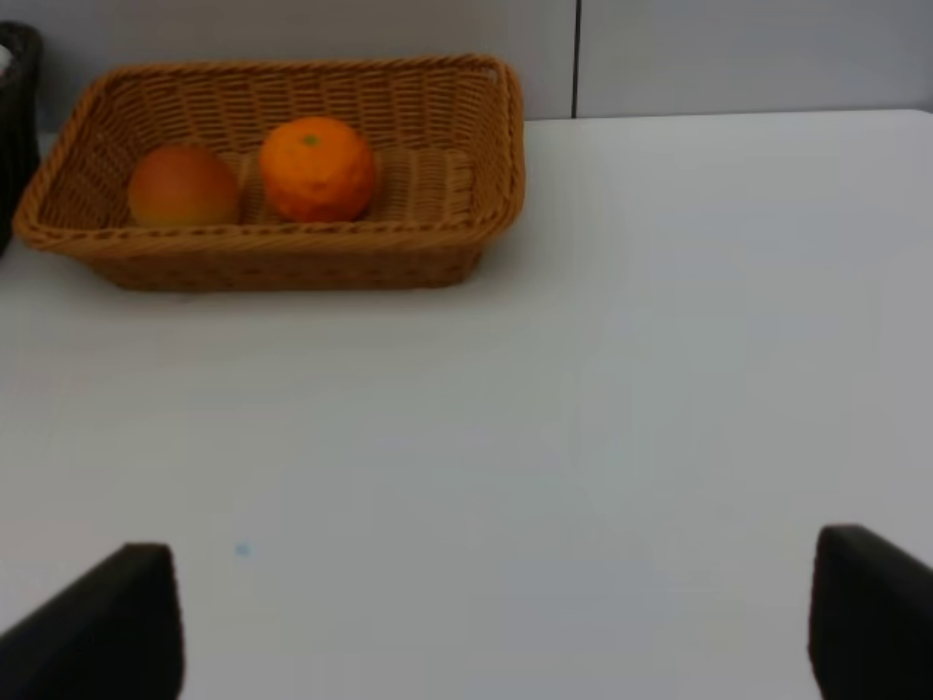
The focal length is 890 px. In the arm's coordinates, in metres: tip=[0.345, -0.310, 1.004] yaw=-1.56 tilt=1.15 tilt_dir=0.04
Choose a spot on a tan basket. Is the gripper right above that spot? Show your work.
Tan basket: pixel (292, 263)
Spot straight below the gripper: below the image
Error right in the image: about -0.109 m
Error up in the image: about 0.343 m
Image right, in the arm's axes = (cos(yaw), sin(yaw)) = (cos(-1.56), sin(-1.56)) = (0.011, -1.000)
Image up, in the arm's axes = (-sin(yaw), cos(yaw)) = (1.000, 0.011)
Move = error right * image right + error up * image up = -0.109 * (0.011, -1.000) + 0.343 * (1.000, 0.011) = (0.342, 0.113) m
New position = tip + move = (0.345, -0.310) + (0.342, 0.113) = (0.687, -0.197) m
Distance to move = sqrt(0.342^2 + 0.113^2) = 0.360 m
Lined up (within 0.02 m)? 0.360 >= 0.02, so no
